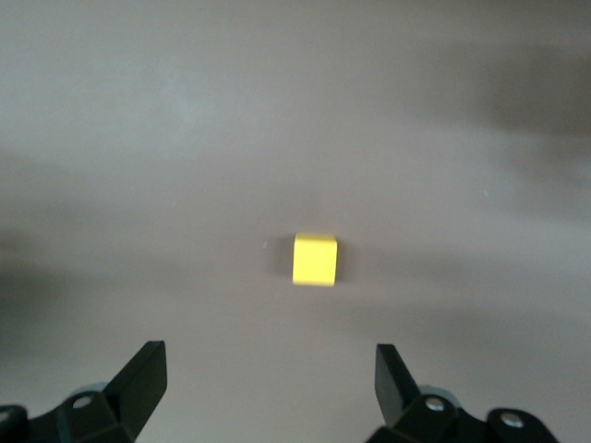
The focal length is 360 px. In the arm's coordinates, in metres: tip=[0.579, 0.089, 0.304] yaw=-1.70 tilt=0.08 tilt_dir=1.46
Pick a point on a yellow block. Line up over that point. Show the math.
Yellow block: pixel (315, 249)
Spot straight below the gripper: (303, 248)
Offset right in the image ≈ 0.013 m
Offset up in the image ≈ -0.001 m
Image right, in the arm's axes = (cos(yaw), sin(yaw)) = (cos(-1.70), sin(-1.70)) = (-0.129, -0.992)
Image up, in the arm's axes = (-sin(yaw), cos(yaw)) = (0.992, -0.129)
Move = offset right × image right + offset up × image up = 0.013 × (-0.129, -0.992) + (-0.001) × (0.992, -0.129) = (-0.003, -0.013) m
Target = tip + move = (0.579, 0.089) + (-0.003, -0.013) = (0.576, 0.076) m
Length of the move = √((-0.003)² + (-0.013)²) = 0.013 m
Lined up before the move (within 0.02 m)? 0.013 < 0.02, so yes
